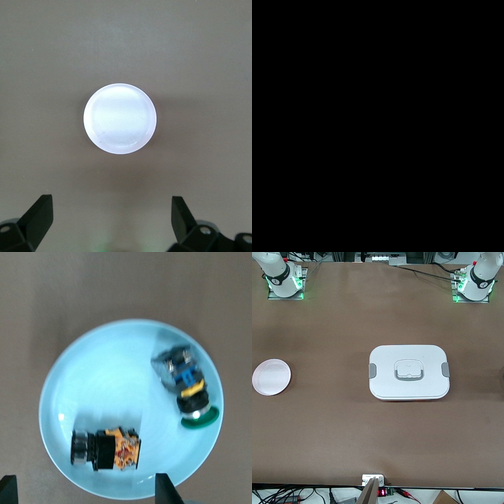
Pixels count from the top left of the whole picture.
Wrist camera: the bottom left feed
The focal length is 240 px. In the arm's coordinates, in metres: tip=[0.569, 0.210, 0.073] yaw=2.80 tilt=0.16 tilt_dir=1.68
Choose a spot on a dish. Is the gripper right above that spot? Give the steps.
Dish: pixel (100, 388)
Where the gripper would land: (86, 445)
Gap right in the picture ≈ 0.015 m
Gap up in the picture ≈ 0.047 m
Picture right, in the arm's axes = (cos(yaw), sin(yaw)) = (cos(2.80), sin(2.80)) = (-0.942, 0.335)
Picture up, in the arm's axes = (-sin(yaw), cos(yaw)) = (-0.335, -0.942)
Move = gap right × picture right + gap up × picture up = 0.015 × (-0.942, 0.335) + 0.047 × (-0.335, -0.942) = (-0.030, -0.039) m
New position = tip + move = (0.569, 0.210) + (-0.030, -0.039) = (0.539, 0.171) m
Length of the move = √((-0.030)² + (-0.039)²) = 0.049 m
Lined up (within 0.02 m)? 0.049 ≥ 0.02, so no
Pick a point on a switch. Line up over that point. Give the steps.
Switch: pixel (106, 449)
Where the gripper would land: (86, 445)
Gap right in the picture ≈ 0.017 m
Gap up in the picture ≈ -0.004 m
Picture right, in the arm's axes = (cos(yaw), sin(yaw)) = (cos(2.80), sin(2.80)) = (-0.942, 0.335)
Picture up, in the arm's axes = (-sin(yaw), cos(yaw)) = (-0.335, -0.942)
Move = gap right × picture right + gap up × picture up = 0.017 × (-0.942, 0.335) + (-0.004) × (-0.335, -0.942) = (-0.015, 0.009) m
New position = tip + move = (0.569, 0.210) + (-0.015, 0.009) = (0.554, 0.219) m
Length of the move = √((-0.015)² + 0.009²) = 0.017 m
Lined up before the move (within 0.02 m)? 0.017 < 0.02, so yes
